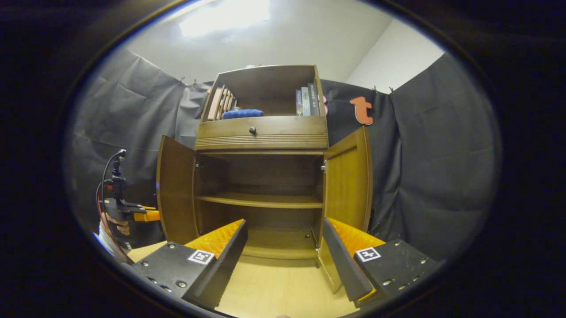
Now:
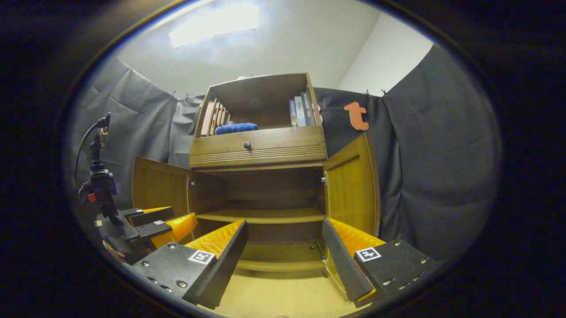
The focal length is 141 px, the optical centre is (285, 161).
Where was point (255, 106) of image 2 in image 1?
[262, 94]
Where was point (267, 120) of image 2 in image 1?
[273, 107]
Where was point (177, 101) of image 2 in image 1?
[185, 87]
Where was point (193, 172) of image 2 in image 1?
[198, 155]
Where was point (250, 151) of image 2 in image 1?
[254, 136]
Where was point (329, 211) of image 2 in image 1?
[326, 200]
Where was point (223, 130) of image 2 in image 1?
[230, 115]
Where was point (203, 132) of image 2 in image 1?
[210, 117]
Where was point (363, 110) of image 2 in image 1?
[369, 105]
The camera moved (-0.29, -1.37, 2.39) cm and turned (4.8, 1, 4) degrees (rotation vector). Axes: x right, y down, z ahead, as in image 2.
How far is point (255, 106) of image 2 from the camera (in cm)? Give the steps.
Match in image 1: (262, 94)
Lens distortion: too large to triangulate
Depth ≈ 91.3 cm
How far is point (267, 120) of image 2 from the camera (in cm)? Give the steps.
Match in image 1: (273, 107)
Lens distortion: too large to triangulate
Depth ≈ 94.2 cm
